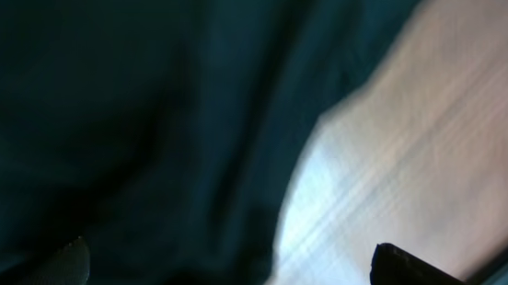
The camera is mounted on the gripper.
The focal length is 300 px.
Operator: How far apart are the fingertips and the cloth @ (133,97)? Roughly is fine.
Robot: roughly 13 cm
